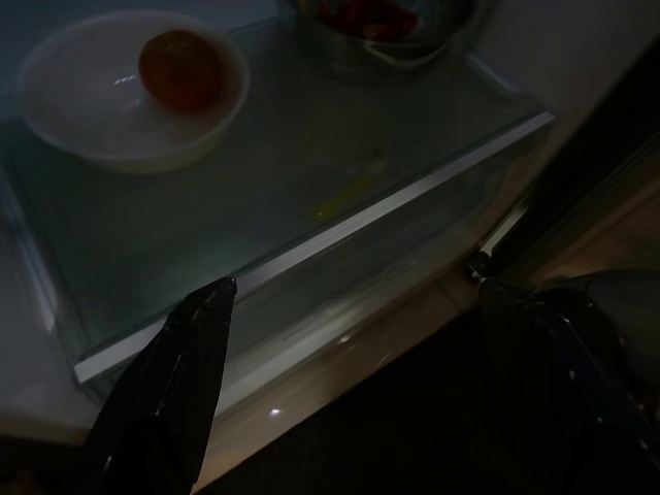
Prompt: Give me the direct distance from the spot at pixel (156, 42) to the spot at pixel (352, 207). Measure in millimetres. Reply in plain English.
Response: The distance from the spot at pixel (156, 42) to the spot at pixel (352, 207) is 180 mm.

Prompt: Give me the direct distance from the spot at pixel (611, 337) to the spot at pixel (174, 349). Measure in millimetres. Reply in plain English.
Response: The distance from the spot at pixel (611, 337) to the spot at pixel (174, 349) is 322 mm.

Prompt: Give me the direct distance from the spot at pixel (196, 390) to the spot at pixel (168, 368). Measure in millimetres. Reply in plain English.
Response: The distance from the spot at pixel (196, 390) to the spot at pixel (168, 368) is 9 mm.

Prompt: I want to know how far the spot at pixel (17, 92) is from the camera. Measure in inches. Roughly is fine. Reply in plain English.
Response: Looking through the camera, the spot at pixel (17, 92) is about 10 in away.

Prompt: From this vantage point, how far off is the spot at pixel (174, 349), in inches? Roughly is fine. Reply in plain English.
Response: The spot at pixel (174, 349) sits 3 in from the camera.

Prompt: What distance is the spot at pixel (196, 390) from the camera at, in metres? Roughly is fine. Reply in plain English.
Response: The spot at pixel (196, 390) has a depth from the camera of 0.08 m.

